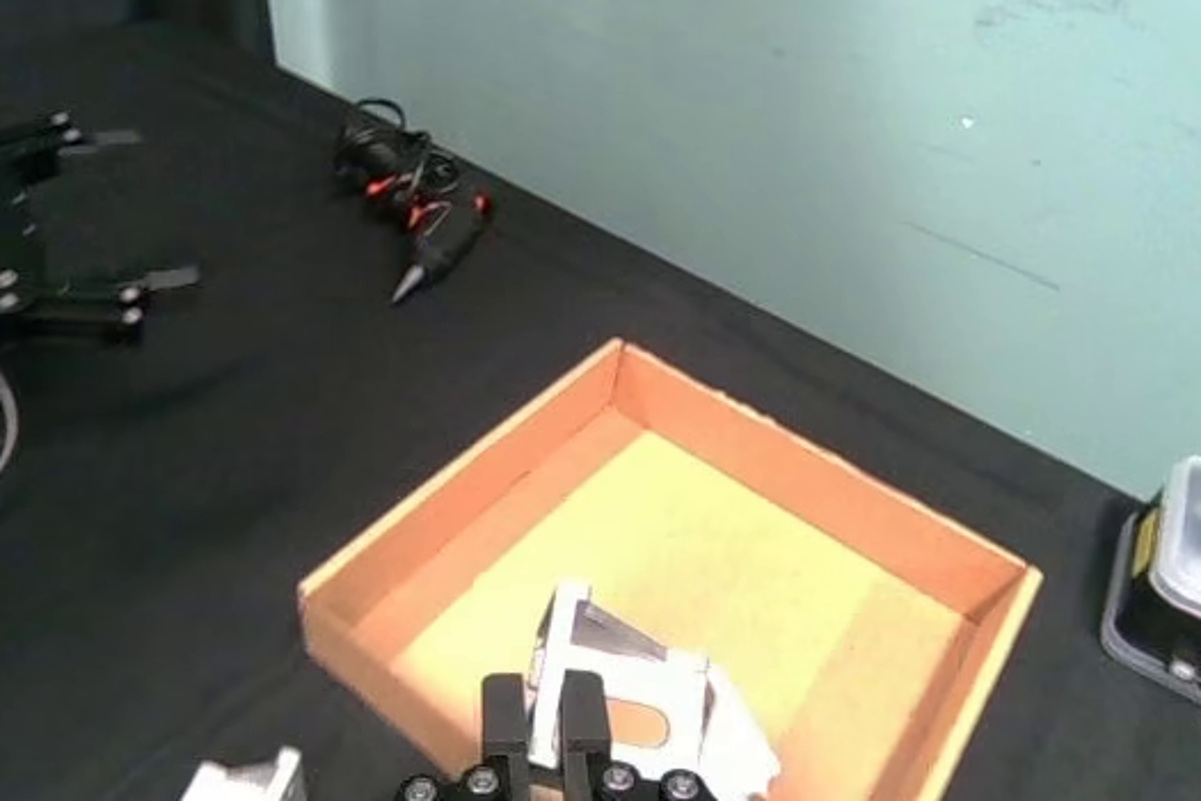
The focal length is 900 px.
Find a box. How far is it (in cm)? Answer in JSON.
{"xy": [863, 619], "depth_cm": 36.9}
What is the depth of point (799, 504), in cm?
40.5
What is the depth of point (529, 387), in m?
0.464
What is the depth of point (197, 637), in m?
0.340
